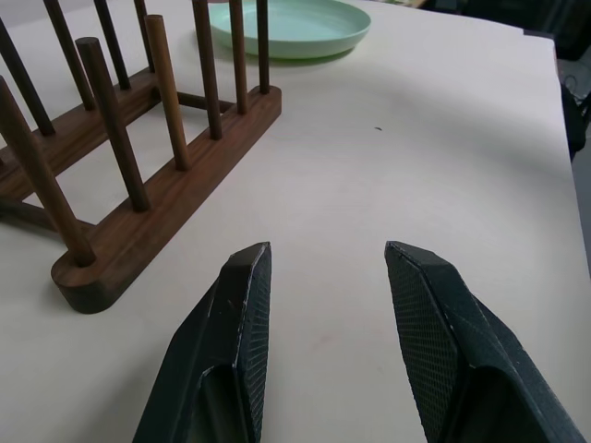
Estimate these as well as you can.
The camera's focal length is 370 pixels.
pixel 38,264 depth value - 17.9 cm
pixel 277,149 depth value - 26.4 cm
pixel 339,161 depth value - 25.5 cm
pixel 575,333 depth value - 16.1 cm
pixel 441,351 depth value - 6.7 cm
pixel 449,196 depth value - 23.0 cm
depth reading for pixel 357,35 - 38.7 cm
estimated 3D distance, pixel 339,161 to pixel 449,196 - 7.6 cm
